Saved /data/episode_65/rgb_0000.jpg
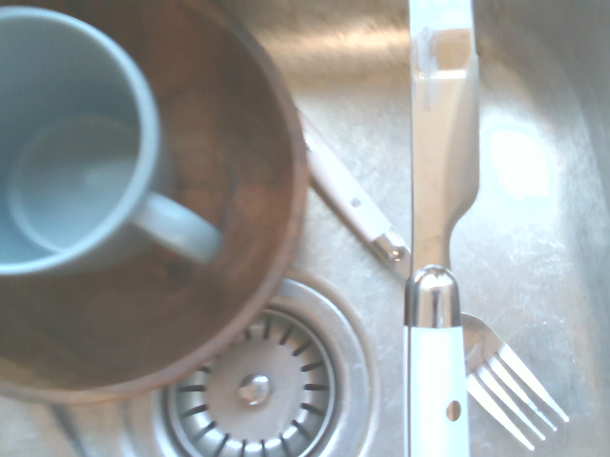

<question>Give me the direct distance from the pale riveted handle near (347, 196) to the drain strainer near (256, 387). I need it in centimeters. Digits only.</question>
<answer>10.0</answer>
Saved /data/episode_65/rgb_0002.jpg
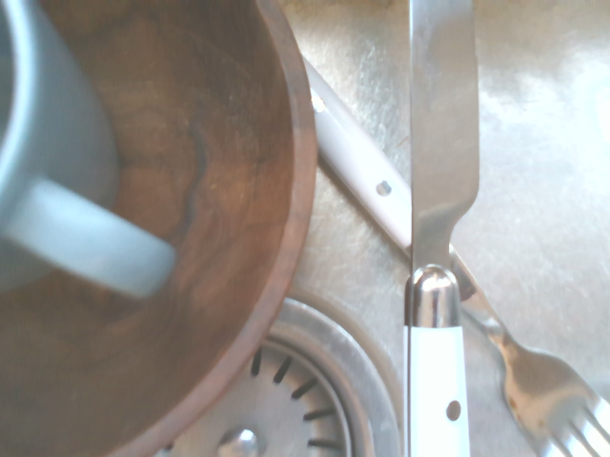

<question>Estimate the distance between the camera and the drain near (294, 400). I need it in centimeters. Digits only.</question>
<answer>19.7</answer>
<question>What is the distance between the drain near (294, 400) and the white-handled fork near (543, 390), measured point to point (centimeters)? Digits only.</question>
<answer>8.2</answer>
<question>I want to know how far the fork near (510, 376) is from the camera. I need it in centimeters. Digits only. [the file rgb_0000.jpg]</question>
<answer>26.7</answer>
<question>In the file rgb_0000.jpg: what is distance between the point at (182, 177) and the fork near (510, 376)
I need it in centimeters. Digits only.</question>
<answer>17.8</answer>
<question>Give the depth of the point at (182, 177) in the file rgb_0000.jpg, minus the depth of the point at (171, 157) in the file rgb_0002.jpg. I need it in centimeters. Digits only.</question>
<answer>8.5</answer>
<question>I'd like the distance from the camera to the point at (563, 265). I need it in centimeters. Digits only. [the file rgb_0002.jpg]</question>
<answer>19.6</answer>
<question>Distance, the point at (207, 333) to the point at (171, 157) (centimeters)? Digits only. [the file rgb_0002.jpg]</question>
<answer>6.1</answer>
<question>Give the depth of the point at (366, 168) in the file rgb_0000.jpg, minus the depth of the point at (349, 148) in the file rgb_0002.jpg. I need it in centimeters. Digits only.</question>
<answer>9.5</answer>
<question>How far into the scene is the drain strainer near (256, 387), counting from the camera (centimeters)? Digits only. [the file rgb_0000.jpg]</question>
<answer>27.5</answer>
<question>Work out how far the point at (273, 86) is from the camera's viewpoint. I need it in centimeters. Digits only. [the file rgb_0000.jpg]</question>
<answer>23.8</answer>
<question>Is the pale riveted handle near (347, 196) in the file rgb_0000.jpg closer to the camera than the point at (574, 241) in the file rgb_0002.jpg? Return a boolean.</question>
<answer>False</answer>
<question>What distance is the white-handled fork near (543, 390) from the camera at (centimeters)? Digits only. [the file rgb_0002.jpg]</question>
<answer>19.1</answer>
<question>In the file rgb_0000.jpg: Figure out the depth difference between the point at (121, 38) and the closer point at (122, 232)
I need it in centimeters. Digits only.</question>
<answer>7.2</answer>
